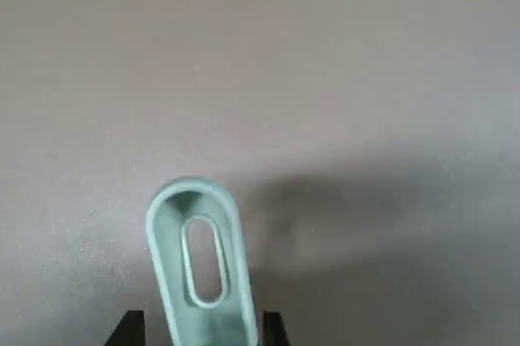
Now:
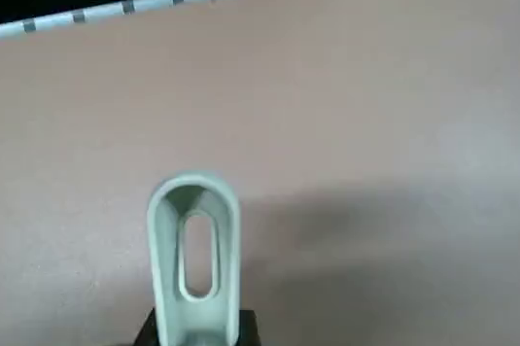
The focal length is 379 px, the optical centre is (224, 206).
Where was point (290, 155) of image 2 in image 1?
[352, 101]
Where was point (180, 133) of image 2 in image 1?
[211, 83]
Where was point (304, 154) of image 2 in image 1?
[371, 99]
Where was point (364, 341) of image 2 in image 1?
[457, 335]
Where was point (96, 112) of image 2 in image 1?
[108, 63]
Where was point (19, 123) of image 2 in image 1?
[19, 83]
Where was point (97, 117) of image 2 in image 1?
[109, 69]
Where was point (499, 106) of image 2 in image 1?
out of view
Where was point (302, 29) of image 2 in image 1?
out of view
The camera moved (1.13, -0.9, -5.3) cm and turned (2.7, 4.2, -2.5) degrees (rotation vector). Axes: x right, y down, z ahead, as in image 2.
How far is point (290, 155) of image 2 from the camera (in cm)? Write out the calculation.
In image 1: (352, 101)
Lens distortion: small
Without the rotation = (352, 101) rotated by (-2.7, -4.2, 2.5) degrees = (324, 127)
Shift in x = 324 - 290 = 34 px
Pixels from centre = 324 - 224 = 100 px
Depth = (focal length × move right - pixels from centre × move ahead) / shift = (379 × 1.13 - 100 × (-5.3)) / 34 = (428.27 - (-530)) / 34 = 958.27 / 34 = 28.2 cm
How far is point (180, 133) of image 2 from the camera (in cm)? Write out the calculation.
In image 1: (211, 83)
Lens distortion: small
Without the rotation = (211, 83) rotated by (-2.7, -4.2, 2.5) degrees = (188, 101)
Shift in y = 101 - 133 = -32 px
Pixels from centre = 101 - 206 = -105 px
Depth = (focal length × move down - pixels from centre × move ahead) / shift = (379 × (-0.9) - (-105) × (-5.3)) / (-32) = (-341.1 - 556.5) / (-32) = -897.6 / (-32) = 28.1 cm
